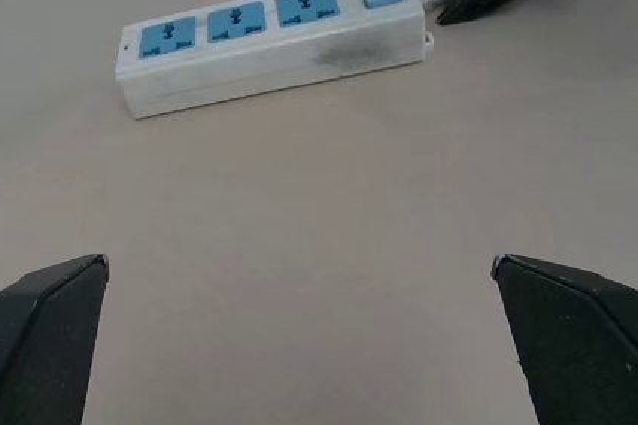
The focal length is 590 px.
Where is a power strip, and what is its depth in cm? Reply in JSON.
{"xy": [351, 24], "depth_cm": 31.2}
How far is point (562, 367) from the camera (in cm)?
8.3
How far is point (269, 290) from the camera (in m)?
0.252
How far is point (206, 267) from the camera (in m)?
0.267
